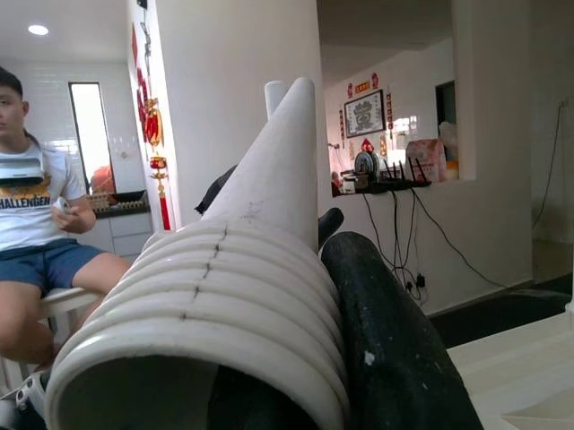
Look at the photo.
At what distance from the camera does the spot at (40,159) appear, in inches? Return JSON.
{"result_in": 48.3}
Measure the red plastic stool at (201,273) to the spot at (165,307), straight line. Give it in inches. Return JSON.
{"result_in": null}
